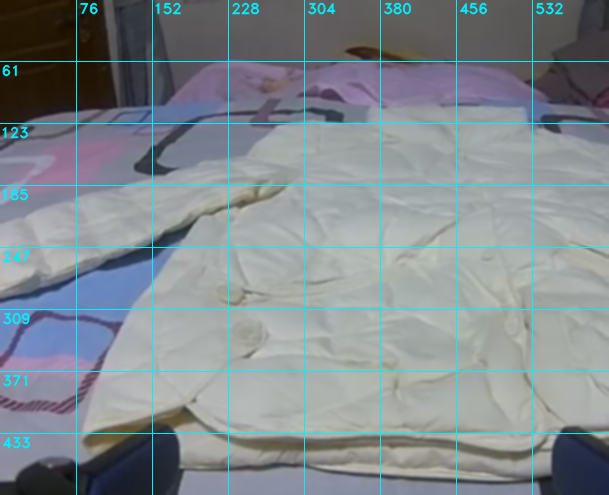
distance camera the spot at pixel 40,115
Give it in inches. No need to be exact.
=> 89 inches
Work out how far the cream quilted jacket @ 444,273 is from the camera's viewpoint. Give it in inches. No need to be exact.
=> 17 inches
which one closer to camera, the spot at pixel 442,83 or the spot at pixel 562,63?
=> the spot at pixel 442,83
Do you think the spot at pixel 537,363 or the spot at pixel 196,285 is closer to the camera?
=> the spot at pixel 537,363
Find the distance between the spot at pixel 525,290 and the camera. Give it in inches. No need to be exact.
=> 15 inches
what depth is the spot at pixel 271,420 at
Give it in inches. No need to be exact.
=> 12 inches
